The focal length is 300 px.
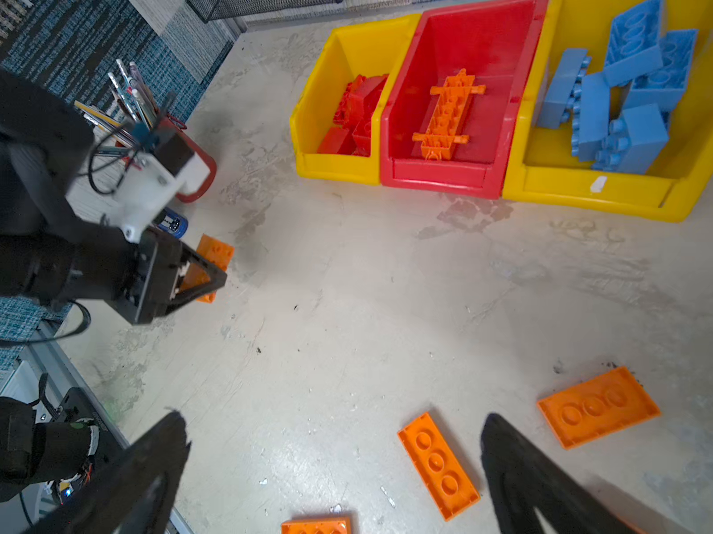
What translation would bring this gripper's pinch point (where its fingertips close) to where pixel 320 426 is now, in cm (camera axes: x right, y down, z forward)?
(-3.0, 10.0, 20.6)

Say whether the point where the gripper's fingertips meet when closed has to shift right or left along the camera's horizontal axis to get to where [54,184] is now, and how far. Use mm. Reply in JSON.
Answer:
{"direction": "left", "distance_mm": 157}

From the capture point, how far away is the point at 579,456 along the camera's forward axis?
23.5 cm

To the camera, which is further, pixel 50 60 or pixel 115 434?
pixel 50 60

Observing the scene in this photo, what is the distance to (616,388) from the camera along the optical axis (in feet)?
0.758

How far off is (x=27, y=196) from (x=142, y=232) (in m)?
0.085

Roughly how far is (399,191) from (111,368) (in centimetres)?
49.1

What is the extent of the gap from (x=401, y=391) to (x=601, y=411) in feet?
0.481

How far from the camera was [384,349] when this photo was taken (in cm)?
30.7

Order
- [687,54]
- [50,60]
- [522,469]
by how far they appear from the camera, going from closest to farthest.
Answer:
[522,469], [687,54], [50,60]

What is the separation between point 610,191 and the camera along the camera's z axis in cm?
25.1

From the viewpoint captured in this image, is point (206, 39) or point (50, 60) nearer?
point (50, 60)

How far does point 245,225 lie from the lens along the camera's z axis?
0.440 metres

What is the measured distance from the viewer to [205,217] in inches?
18.92

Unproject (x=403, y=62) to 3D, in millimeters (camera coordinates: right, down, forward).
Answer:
(50, -204, 325)

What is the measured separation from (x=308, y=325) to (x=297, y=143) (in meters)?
0.212

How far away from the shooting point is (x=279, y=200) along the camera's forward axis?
433mm

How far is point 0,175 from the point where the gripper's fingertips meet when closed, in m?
0.200

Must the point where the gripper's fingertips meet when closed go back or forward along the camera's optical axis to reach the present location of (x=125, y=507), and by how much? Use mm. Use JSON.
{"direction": "back", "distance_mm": 29}

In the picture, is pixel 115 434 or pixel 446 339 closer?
pixel 446 339

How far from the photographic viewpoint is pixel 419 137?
0.356m

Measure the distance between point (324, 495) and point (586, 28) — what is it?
1.554 ft

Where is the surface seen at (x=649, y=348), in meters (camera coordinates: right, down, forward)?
(0.219, 0.057, 0.244)

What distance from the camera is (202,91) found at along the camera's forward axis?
690 mm

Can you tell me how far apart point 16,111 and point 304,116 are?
11.07 inches

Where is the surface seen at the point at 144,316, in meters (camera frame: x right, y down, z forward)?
(-0.165, 0.036, 0.222)

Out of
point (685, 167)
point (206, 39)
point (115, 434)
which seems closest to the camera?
point (685, 167)
